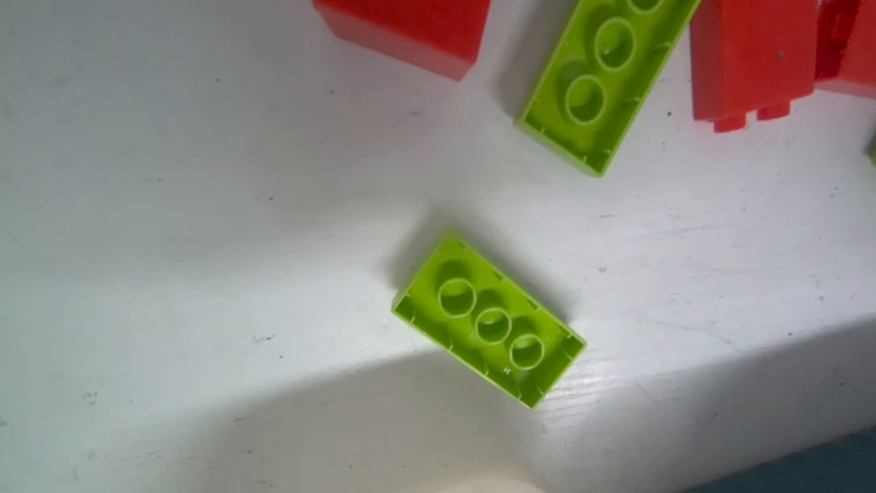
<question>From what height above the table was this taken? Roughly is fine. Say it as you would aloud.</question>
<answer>Fourteen centimetres</answer>
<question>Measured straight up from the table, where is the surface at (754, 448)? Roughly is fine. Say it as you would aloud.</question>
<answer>Zero centimetres</answer>
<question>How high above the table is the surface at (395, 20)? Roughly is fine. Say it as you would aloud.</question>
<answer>Three centimetres</answer>
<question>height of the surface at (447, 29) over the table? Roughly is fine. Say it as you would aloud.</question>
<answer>Three centimetres</answer>
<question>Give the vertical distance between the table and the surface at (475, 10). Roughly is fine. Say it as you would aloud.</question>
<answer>Three centimetres</answer>
